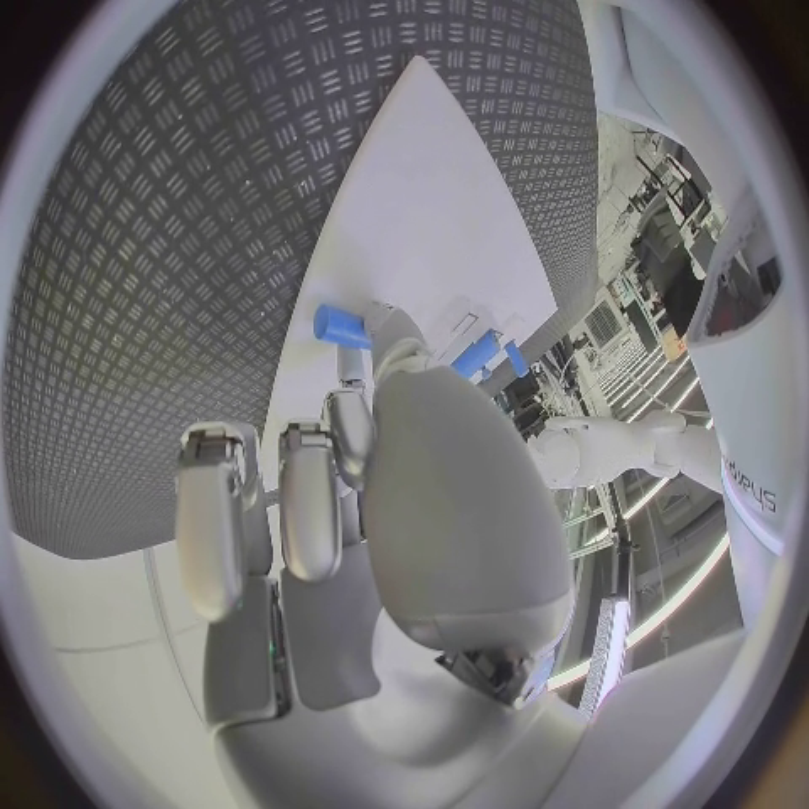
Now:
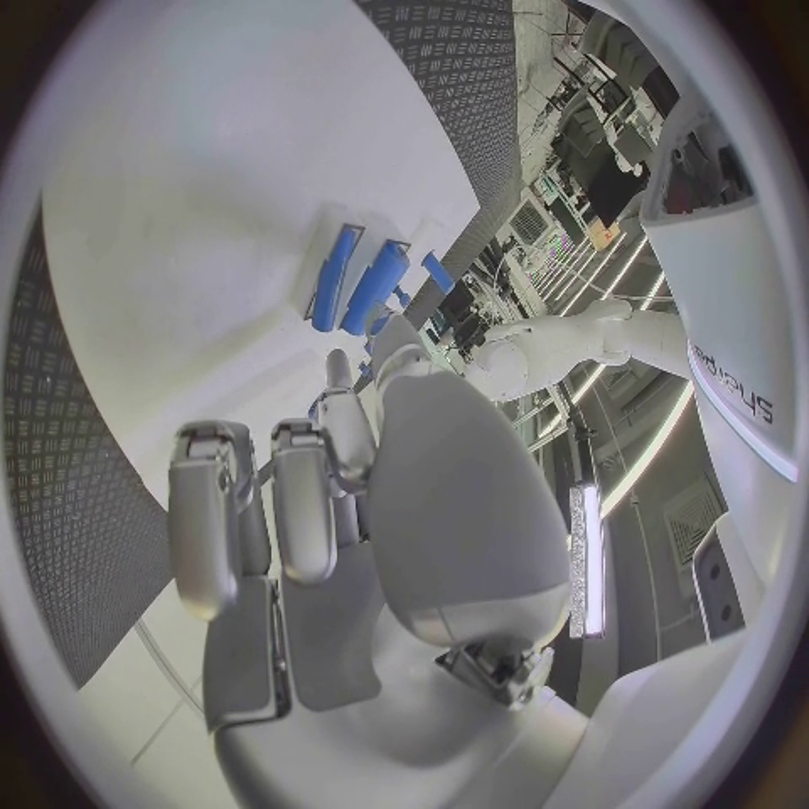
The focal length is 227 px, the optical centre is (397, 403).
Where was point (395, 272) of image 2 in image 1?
[487, 353]
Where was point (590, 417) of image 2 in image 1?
[638, 535]
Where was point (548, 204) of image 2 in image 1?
[624, 306]
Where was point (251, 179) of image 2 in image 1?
[424, 266]
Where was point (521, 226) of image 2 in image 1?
[595, 325]
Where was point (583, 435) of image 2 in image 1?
[626, 548]
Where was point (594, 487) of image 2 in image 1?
[626, 605]
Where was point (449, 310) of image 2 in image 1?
[513, 394]
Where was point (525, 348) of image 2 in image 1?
[579, 442]
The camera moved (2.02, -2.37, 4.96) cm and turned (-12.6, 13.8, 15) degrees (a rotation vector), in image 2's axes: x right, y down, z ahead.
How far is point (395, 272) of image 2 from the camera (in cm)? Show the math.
In image 1: (487, 353)
Lens distortion: too large to triangulate
Depth ≈ 14.0 cm
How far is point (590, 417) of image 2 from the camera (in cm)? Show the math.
In image 1: (638, 535)
Lens distortion: too large to triangulate
Depth ≈ 230.3 cm
